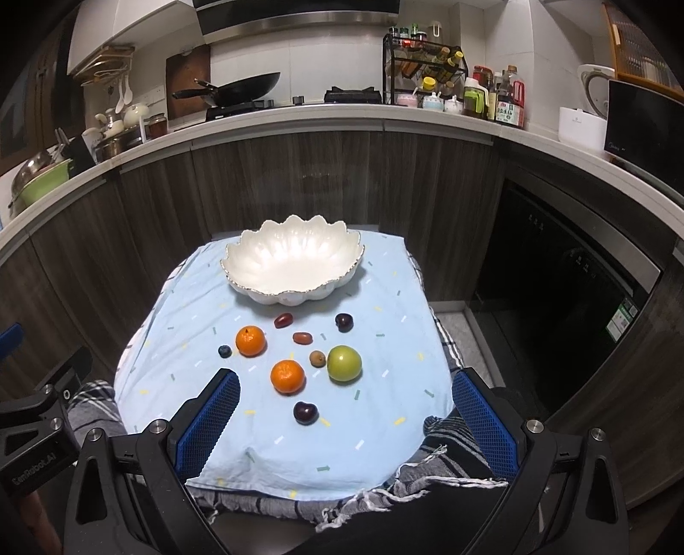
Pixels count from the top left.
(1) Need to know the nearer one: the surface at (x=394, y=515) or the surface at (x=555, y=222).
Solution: the surface at (x=394, y=515)
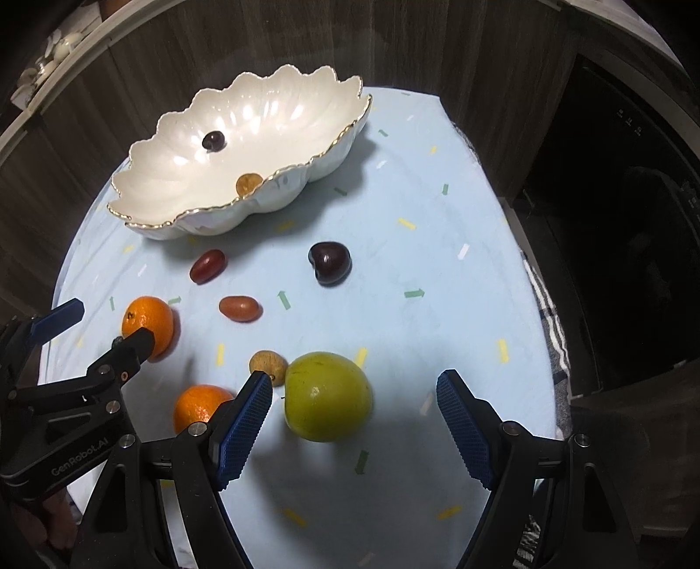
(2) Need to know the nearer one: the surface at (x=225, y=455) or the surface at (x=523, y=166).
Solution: the surface at (x=225, y=455)
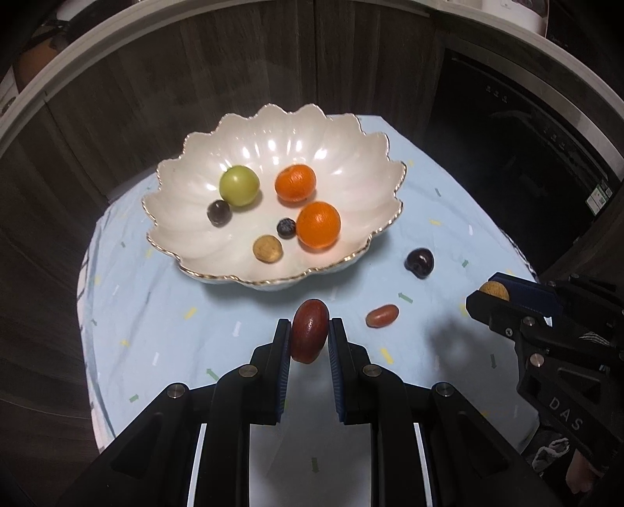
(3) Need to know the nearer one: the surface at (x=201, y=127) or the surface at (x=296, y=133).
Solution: the surface at (x=296, y=133)
